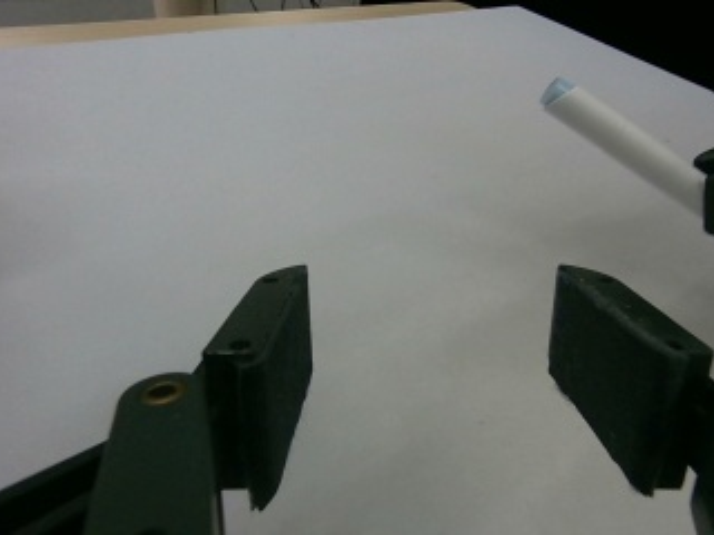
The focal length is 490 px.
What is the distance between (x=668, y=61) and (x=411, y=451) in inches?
42.28

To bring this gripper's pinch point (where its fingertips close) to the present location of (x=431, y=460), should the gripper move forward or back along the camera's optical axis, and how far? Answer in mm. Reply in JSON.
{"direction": "forward", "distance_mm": 42}

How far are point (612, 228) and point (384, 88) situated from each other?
0.19m

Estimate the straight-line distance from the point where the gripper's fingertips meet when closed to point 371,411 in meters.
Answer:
0.07

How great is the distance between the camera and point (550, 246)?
9.66 inches

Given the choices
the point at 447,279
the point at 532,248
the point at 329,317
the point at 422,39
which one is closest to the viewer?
the point at 329,317

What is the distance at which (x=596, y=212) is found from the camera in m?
0.27

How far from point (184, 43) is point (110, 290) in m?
0.25

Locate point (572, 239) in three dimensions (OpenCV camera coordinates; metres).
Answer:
(0.116, -0.015, 0.252)

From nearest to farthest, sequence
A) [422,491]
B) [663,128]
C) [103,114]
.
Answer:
[422,491] < [103,114] < [663,128]

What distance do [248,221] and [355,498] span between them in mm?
135

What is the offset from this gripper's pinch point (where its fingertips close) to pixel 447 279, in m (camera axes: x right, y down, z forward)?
(0.024, -0.002, 0.106)

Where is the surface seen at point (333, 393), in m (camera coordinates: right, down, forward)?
(-0.008, 0.044, 0.169)

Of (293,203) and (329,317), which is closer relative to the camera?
(329,317)

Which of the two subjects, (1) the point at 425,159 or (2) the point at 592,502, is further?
(1) the point at 425,159

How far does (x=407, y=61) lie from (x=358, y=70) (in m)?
0.05

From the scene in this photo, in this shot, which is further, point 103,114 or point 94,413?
point 103,114

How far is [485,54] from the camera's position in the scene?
1.419ft

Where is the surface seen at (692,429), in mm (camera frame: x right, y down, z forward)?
(50, 24, 68)

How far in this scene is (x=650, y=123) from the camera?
36.4 centimetres

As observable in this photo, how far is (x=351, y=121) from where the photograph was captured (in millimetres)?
314

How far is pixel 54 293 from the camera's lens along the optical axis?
18.8cm

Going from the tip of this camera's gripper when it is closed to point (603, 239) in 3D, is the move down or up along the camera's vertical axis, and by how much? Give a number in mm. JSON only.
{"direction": "up", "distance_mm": 23}

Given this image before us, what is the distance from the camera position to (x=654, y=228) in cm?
26.9

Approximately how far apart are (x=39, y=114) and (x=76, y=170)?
6.1 centimetres

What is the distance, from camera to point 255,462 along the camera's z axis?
0.242ft

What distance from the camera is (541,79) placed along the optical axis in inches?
16.03
